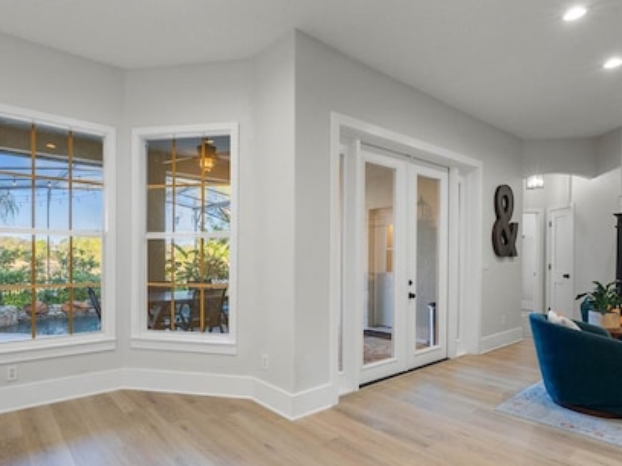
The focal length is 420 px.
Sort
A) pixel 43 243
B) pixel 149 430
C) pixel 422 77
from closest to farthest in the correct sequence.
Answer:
pixel 149 430 < pixel 43 243 < pixel 422 77

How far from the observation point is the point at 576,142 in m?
6.57

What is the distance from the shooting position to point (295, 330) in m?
3.10

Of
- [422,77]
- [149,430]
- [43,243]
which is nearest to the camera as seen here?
[149,430]

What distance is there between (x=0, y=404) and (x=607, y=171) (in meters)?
7.66

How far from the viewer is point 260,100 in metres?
3.47

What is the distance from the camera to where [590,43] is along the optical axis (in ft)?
12.3

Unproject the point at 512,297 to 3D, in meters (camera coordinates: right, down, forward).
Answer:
(2.64, 0.89, 6.01)

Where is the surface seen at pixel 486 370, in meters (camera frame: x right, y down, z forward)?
(1.77, 1.44, 4.52)

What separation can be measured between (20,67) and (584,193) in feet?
24.0

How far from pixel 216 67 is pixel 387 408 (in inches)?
124

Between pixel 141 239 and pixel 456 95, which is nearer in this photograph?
pixel 141 239

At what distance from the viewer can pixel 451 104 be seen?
491cm

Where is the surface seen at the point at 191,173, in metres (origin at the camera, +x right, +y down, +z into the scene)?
(-1.09, -0.53, 3.66)

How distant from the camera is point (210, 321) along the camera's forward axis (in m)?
3.58

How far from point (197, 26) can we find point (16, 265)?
233cm

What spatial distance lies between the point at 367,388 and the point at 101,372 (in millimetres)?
2356

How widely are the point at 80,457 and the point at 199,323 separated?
1481 millimetres

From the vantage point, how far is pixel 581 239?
6.85 m

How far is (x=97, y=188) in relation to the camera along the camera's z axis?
3461 mm

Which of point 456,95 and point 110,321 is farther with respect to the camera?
point 456,95

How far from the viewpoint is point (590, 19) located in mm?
3390

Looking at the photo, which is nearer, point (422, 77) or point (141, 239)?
point (141, 239)
